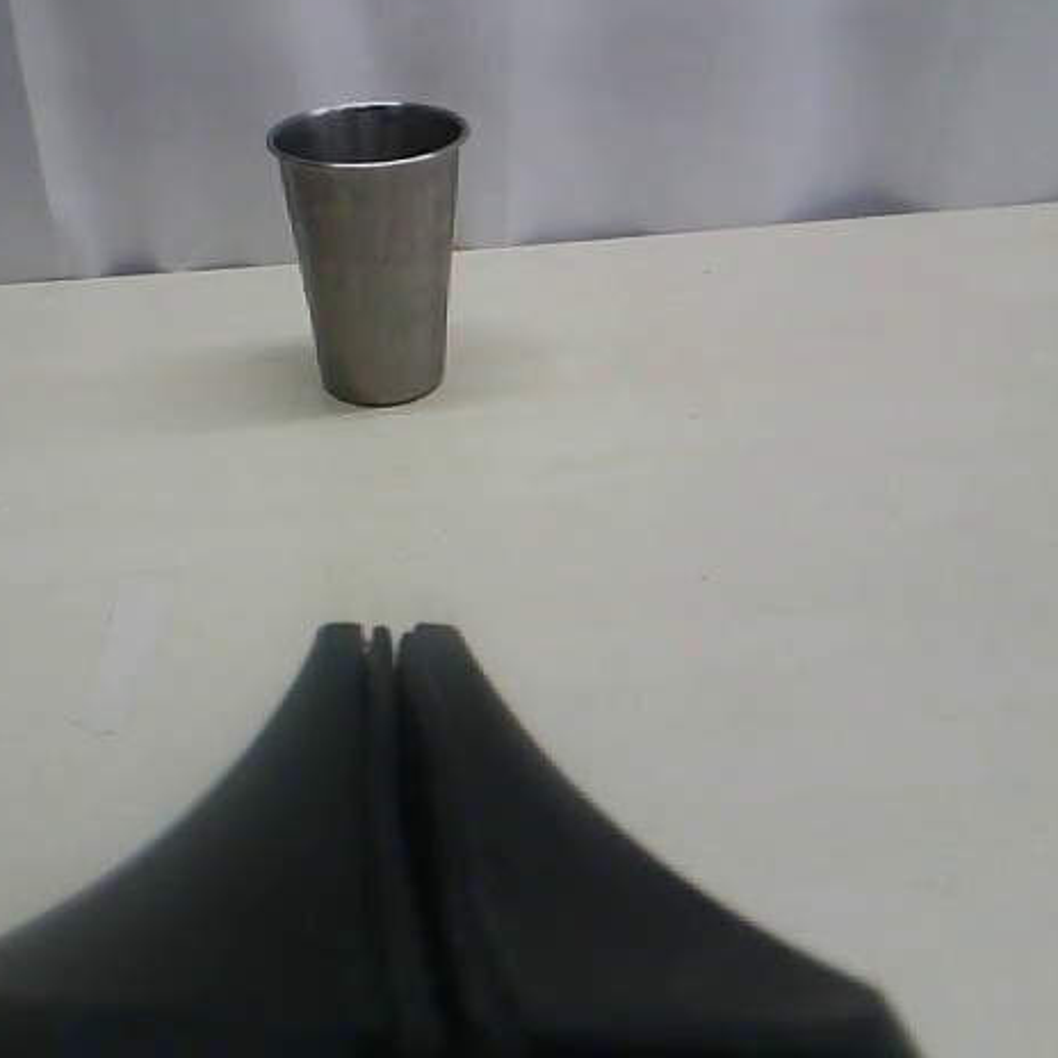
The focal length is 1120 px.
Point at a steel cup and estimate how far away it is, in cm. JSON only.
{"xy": [370, 251], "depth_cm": 47.5}
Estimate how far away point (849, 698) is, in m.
0.36
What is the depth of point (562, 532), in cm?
43.5
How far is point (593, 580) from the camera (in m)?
0.41
